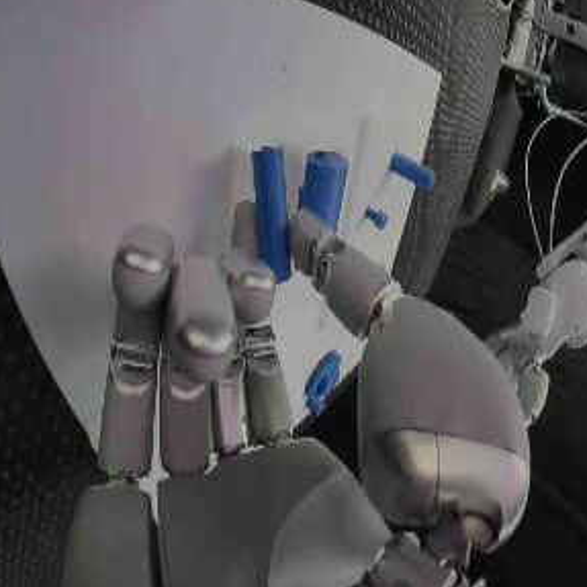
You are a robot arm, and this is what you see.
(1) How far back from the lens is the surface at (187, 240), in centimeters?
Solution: 13 cm
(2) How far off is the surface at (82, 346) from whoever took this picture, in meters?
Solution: 0.11 m
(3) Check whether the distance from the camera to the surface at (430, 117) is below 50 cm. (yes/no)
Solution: Yes
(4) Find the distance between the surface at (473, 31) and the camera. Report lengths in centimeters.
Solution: 27 cm
